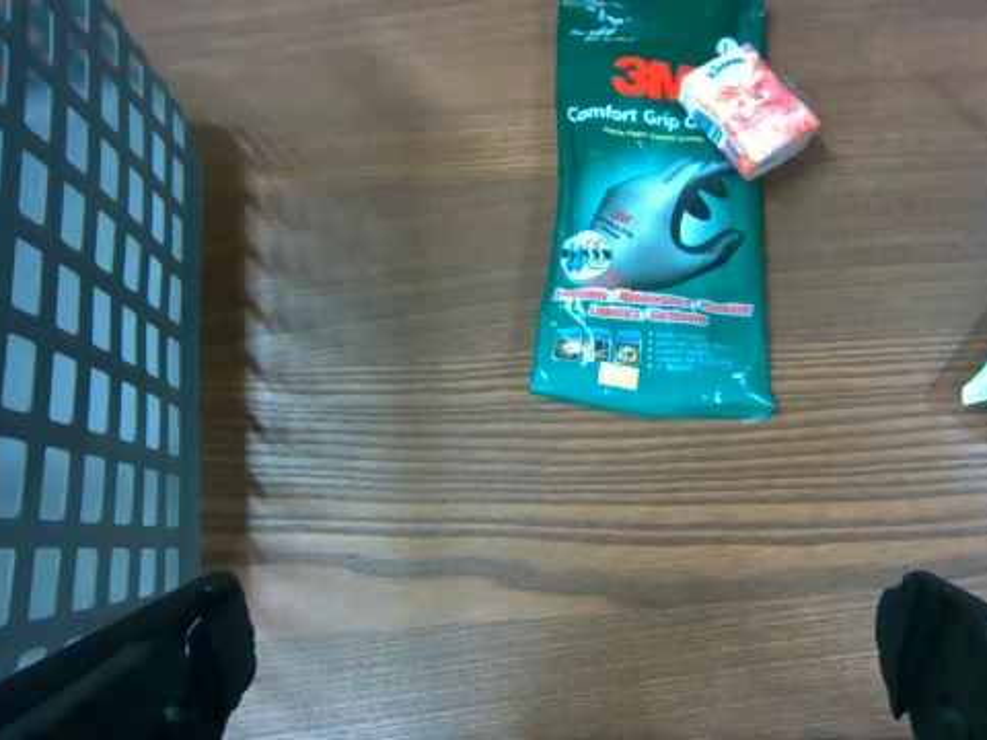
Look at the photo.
wrist camera vertical offset from the gripper's centerline to the grey basket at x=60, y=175
Answer: up by 26 millimetres
How far does the hand have to reach forward to get level with the grey basket?
Answer: 200 millimetres
Relative to the gripper, is the grey basket on the left?
Answer: yes
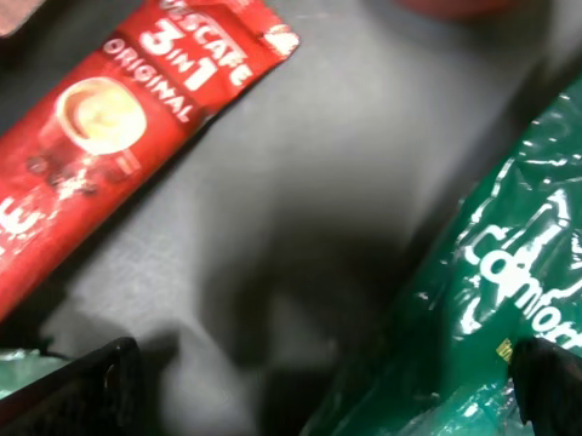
wrist camera vertical offset from the gripper's centerline to the red packet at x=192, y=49
Answer: up by 67 millimetres
How far does the hand have to reach forward to get level with the red packet?
Answer: 34 millimetres
Relative to the gripper, is the red packet on the left?
Answer: yes
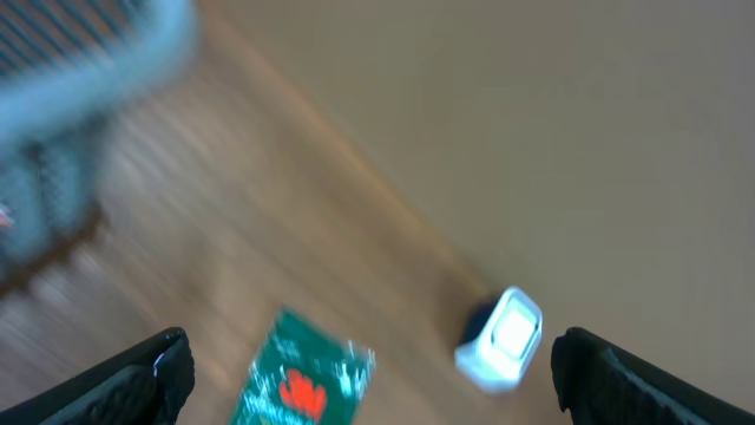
wrist camera vertical offset from the gripper's centerline to the grey basket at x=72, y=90
Answer: up by 47 millimetres
How far does the hand have to reach forward to get level with the grey basket?
Answer: 105 millimetres
Relative to the gripper, is the grey basket on the left?
Answer: yes
